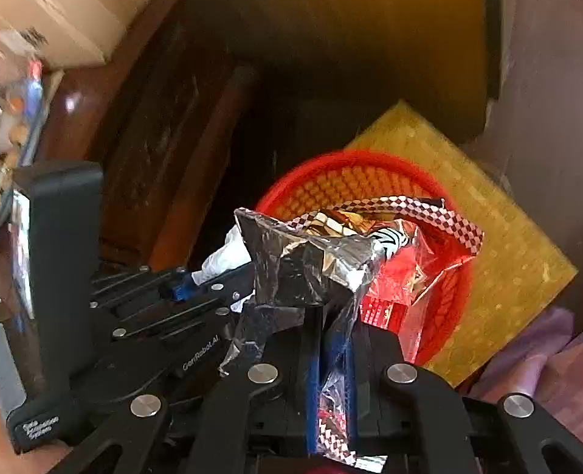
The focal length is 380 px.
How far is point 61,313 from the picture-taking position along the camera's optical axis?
120 mm

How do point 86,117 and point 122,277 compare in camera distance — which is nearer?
point 122,277

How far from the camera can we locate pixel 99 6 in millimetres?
384

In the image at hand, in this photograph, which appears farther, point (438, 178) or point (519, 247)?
point (438, 178)

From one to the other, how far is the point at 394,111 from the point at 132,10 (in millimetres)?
420

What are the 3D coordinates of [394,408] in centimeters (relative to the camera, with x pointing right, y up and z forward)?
(2.1, -3.7, 7.2)

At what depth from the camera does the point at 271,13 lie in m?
0.526

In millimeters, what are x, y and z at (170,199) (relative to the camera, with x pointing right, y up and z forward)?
(-190, 56, 563)

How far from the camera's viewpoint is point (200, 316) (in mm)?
176

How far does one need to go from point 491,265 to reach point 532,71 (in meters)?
0.477

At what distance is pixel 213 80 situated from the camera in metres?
0.559

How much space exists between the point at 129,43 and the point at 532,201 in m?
0.684

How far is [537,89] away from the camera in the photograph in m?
0.581

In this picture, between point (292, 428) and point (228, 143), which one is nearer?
point (292, 428)

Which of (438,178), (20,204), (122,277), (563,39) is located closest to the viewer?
(20,204)

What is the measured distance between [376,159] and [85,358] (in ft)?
0.909

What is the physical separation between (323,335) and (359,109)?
0.710m

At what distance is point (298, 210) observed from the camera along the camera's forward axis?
0.384m

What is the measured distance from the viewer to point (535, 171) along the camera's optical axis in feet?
1.823

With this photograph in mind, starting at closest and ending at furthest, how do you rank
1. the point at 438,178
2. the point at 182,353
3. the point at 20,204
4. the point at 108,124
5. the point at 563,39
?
the point at 20,204 < the point at 182,353 < the point at 108,124 < the point at 438,178 < the point at 563,39

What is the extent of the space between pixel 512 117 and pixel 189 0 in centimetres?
60.4

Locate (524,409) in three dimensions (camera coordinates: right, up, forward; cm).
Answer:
(4.6, -3.7, 6.1)

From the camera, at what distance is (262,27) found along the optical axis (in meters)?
0.571
